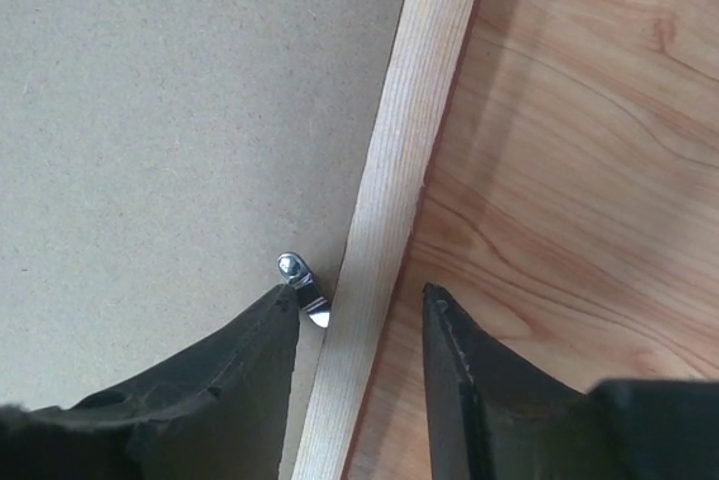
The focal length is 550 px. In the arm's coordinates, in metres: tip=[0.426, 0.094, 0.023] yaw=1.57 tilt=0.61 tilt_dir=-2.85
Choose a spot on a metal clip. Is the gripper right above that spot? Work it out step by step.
Metal clip: at (293, 269)
Where the gripper would land: (356, 296)
Error right in the image ≈ -0.019 m
Error up in the image ≈ 0.006 m
Image right, in the arm's axes = (cos(yaw), sin(yaw)) = (cos(1.57), sin(1.57)) = (0.001, 1.000)
Image up, in the arm's axes = (-sin(yaw), cos(yaw)) = (-1.000, 0.001)
Move = error right * image right + error up * image up = -0.019 * (0.001, 1.000) + 0.006 * (-1.000, 0.001) = (-0.006, -0.019) m
Target = tip + move = (0.426, 0.094) + (-0.006, -0.019) = (0.420, 0.075) m
Length of the move = sqrt((-0.006)^2 + (-0.019)^2) = 0.01992 m
Lined up (within 0.02 m)? 0.01992 < 0.02, so yes
